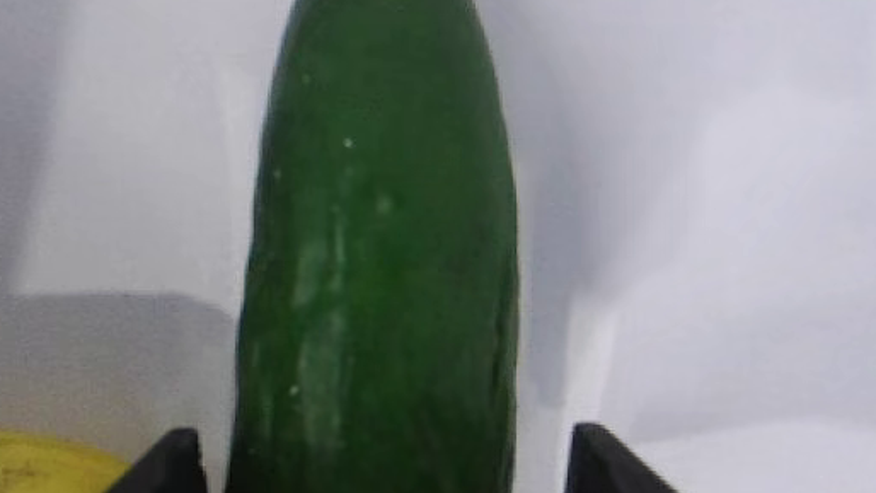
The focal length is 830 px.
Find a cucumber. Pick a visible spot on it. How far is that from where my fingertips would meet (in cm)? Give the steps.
Where the fingertips would meet: at (379, 483), depth ≈ 12.1 cm
Cucumber: at (370, 357), depth ≈ 10.1 cm
Forward = object depth - fingertip depth = 10.1 - 12.1 = -2.0 cm
Right of the fingertips ≈ -0.1 cm
Down from the fingertips ≈ -1.9 cm
Straight-line distance = √(forward² + right² + down²) = √((-2.0)² + (-0.1)² + (-1.9)²) = 2.8 cm
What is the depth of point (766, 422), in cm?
13.3
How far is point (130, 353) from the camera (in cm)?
15.0
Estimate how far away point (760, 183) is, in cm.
13.0
